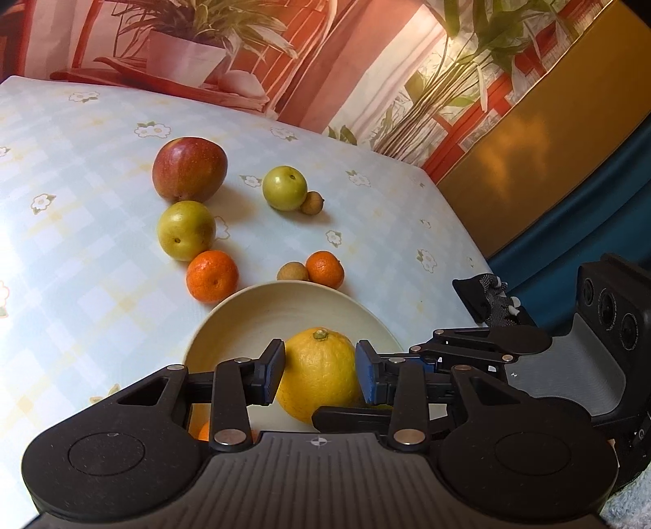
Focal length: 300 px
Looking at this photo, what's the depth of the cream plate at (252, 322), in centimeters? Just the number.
22.1
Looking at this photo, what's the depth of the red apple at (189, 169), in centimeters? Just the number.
22.4
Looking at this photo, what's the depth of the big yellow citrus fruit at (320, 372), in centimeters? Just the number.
14.6
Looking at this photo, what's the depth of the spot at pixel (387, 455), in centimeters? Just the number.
5.4
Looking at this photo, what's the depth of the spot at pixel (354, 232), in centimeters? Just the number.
37.1
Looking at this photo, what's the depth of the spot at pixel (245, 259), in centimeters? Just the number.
26.4
